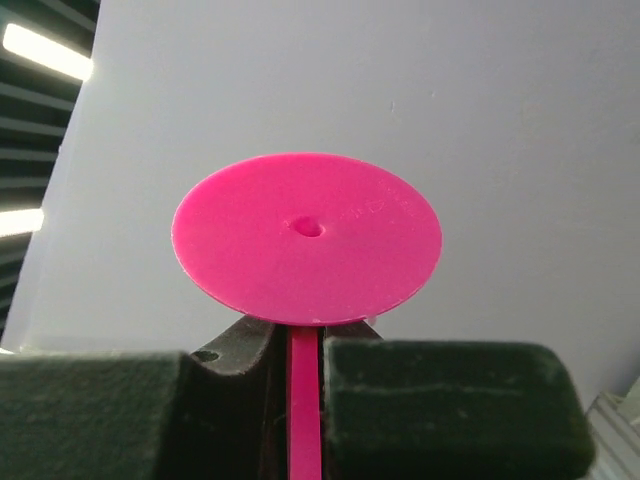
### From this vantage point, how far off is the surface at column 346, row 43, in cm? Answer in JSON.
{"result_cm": 49.4}

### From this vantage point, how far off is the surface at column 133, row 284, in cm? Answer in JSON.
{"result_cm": 60.3}

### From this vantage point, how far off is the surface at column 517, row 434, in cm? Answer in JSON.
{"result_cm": 3.0}

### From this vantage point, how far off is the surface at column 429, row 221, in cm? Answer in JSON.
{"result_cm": 11.6}

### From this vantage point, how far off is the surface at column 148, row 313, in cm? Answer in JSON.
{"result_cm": 61.2}

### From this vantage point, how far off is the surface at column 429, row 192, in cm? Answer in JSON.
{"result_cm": 52.7}

